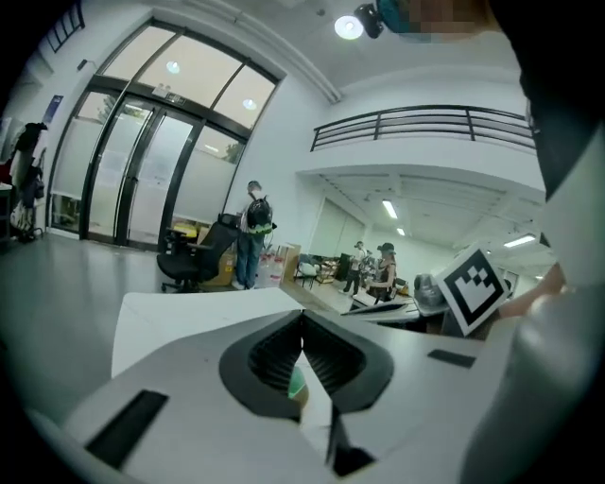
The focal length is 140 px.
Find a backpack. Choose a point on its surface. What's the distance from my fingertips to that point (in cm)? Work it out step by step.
Where the fingertips would meet: pixel (310, 306), depth ≈ 11.0 cm
Backpack: pixel (259, 216), depth ≈ 168.0 cm
Forward = object depth − fingertip depth = 168.0 − 11.0 = 157.0 cm
Right of the fingertips ≈ -51.4 cm
Down from the fingertips ≈ -35.9 cm
Total distance = √(forward² + right² + down²) = √(157.0² + (-51.4)² + (-35.9)²) = 169.1 cm
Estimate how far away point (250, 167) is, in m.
2.465
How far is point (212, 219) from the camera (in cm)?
244.6
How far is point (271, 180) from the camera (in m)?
2.776
